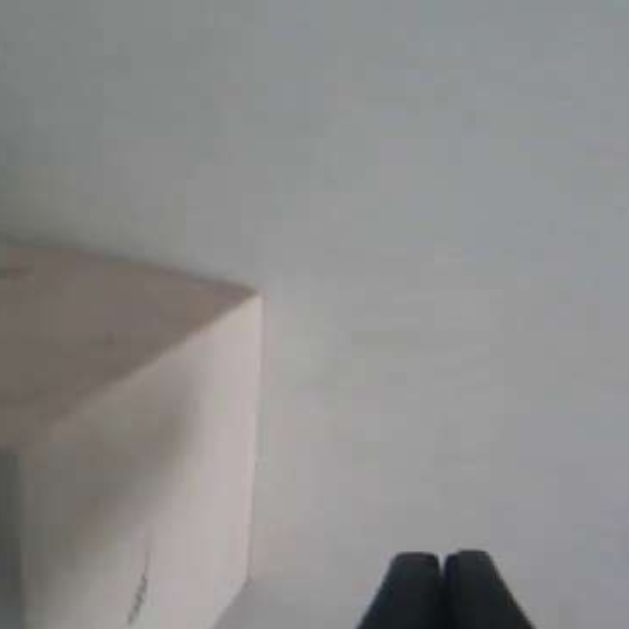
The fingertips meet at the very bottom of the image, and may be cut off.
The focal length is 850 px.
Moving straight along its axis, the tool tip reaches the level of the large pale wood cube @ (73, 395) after 23 mm.
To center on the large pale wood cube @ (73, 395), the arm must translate left.
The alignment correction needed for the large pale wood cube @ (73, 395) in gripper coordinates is 57 mm to the left and 25 mm up.
